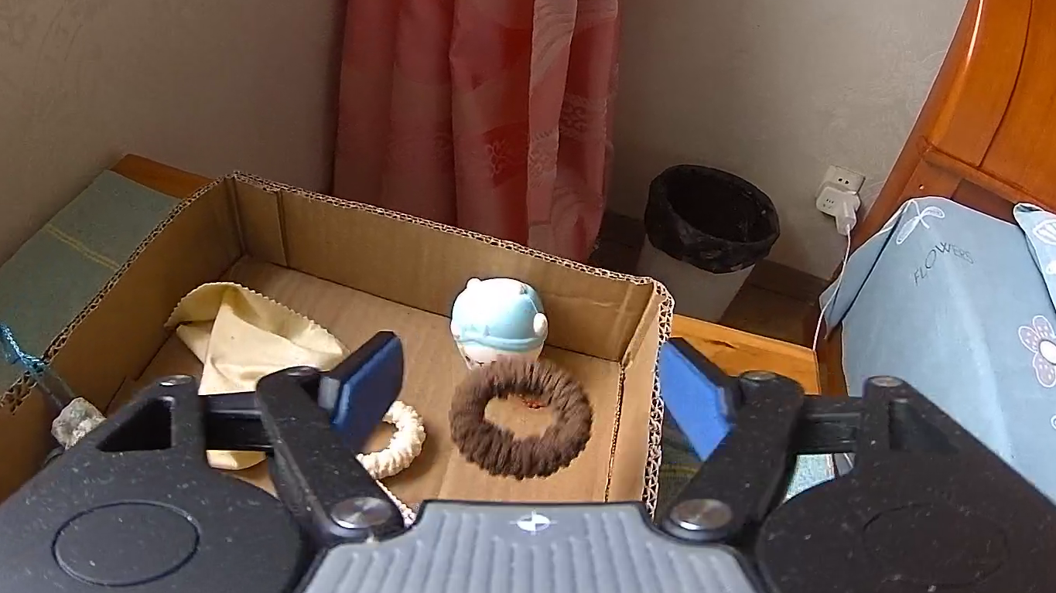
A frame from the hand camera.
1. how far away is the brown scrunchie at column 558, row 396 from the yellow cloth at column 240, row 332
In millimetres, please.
161 millimetres
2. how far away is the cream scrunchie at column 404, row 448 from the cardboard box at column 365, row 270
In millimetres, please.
111 millimetres
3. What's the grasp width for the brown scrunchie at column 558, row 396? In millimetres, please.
69 millimetres
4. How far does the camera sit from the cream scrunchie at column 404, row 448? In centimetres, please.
23.6 centimetres
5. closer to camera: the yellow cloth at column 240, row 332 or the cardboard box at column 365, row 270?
The yellow cloth
